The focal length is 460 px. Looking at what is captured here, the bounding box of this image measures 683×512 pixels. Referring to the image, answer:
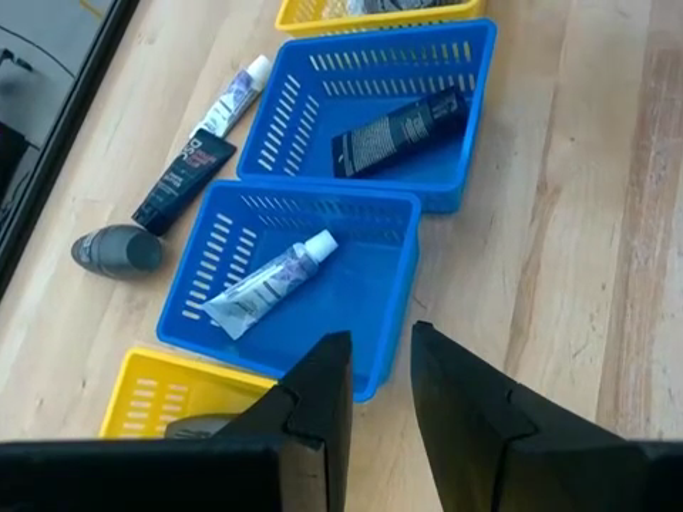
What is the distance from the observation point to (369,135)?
1.066ft

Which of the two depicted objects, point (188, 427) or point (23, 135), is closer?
point (188, 427)

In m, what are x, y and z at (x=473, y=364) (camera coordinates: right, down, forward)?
(0.024, 0.020, 0.083)

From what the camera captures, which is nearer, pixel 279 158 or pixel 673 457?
pixel 673 457

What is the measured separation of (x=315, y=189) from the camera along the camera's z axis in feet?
0.912

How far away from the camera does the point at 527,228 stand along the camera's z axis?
27.6 centimetres

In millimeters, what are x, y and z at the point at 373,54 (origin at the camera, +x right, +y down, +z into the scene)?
(22, -137, 313)

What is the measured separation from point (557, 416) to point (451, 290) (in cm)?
22.0

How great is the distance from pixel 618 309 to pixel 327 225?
17.6cm

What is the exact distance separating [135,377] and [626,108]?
0.347m

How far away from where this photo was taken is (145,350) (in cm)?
29.0

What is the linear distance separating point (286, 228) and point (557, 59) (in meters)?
0.216

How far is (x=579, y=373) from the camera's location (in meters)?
0.239

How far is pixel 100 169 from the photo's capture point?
47.5 centimetres

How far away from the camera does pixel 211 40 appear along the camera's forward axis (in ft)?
1.547

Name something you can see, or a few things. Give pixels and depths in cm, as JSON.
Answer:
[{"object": "black tube", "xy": [399, 131], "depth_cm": 30.9}, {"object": "grey bottle", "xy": [117, 251], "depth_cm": 35.4}, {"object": "black-and-white tube", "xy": [199, 150], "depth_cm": 40.2}, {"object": "white tube", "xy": [269, 282], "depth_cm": 30.7}]

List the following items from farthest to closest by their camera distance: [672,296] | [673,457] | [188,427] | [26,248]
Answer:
[26,248]
[188,427]
[672,296]
[673,457]

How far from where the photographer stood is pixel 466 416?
2.78 inches
